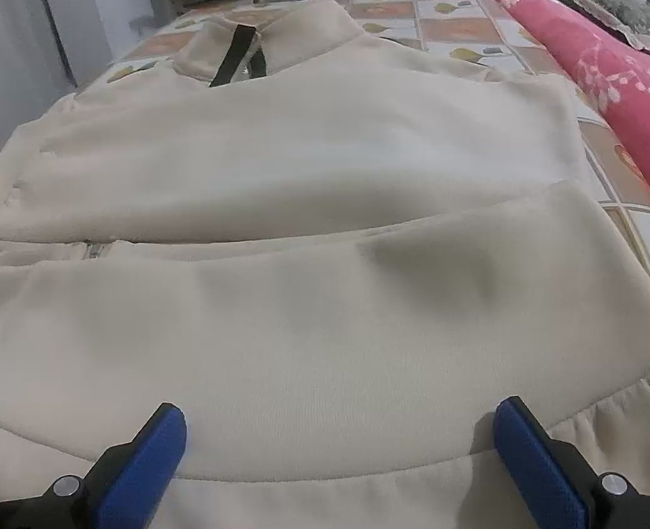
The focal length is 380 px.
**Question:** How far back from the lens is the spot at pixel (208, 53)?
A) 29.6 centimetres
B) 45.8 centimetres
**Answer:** A

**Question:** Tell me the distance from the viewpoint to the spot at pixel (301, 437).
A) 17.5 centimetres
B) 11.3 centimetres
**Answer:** B

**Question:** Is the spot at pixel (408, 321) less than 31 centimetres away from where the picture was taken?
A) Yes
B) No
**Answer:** A

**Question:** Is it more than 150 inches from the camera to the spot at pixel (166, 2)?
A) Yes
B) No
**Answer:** B

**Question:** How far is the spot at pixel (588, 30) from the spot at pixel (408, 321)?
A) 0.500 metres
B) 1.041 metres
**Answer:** A

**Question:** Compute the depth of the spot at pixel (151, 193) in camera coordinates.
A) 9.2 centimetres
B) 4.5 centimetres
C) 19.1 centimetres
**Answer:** C

